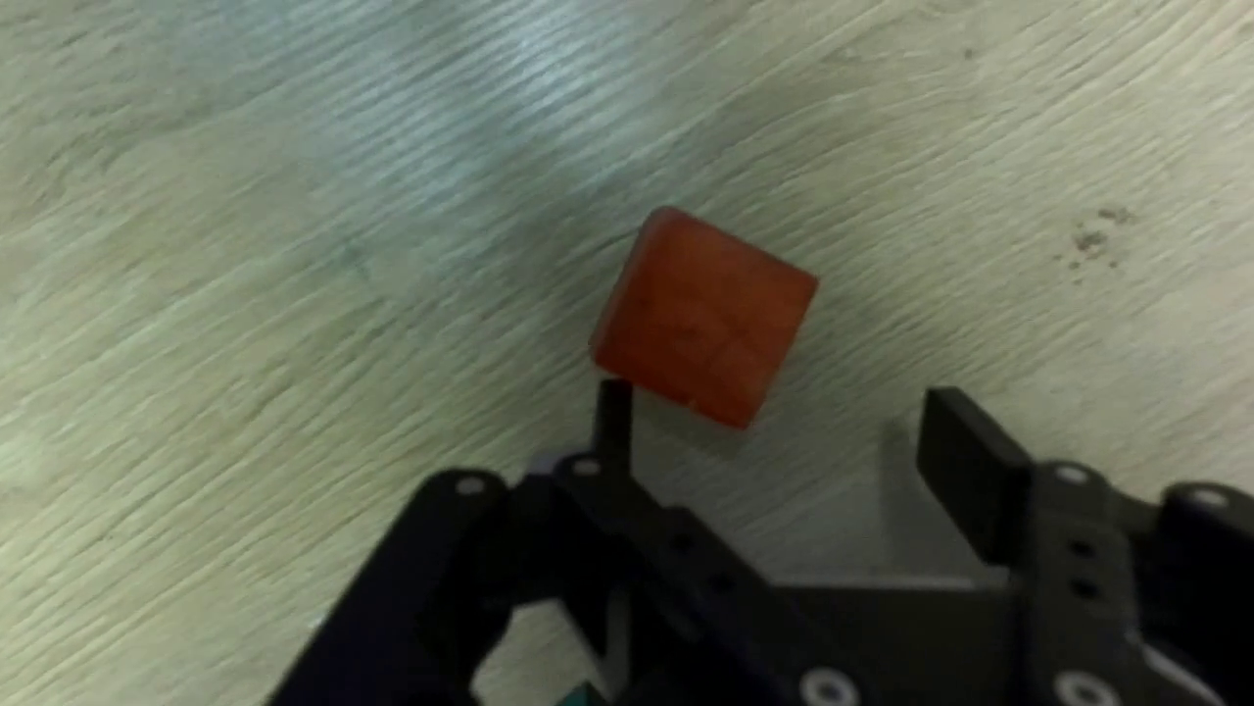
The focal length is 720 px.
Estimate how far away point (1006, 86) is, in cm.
19.4
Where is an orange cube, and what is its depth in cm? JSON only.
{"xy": [702, 315], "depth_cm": 16.1}
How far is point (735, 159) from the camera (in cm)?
19.1
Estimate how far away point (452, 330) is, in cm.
19.0
